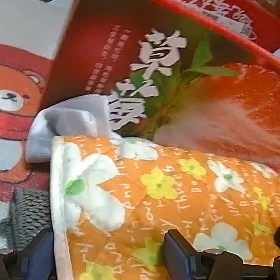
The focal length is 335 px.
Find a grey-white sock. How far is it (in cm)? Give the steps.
Location: (66, 124)
Opposite edges: (26, 140), (109, 114)
Size in pixels = sqrt((109 - 26)^2 + (140 - 114)^2) = 87 px
Physical size ≈ 5.7 cm
Distance from the camera = focal length * physical size / size in pixels = 335 * 5.7 / 87 = 21.9 cm
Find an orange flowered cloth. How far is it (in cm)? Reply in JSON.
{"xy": [160, 213], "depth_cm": 15.9}
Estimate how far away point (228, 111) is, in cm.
22.9
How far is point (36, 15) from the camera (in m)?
0.375
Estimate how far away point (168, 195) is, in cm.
16.6
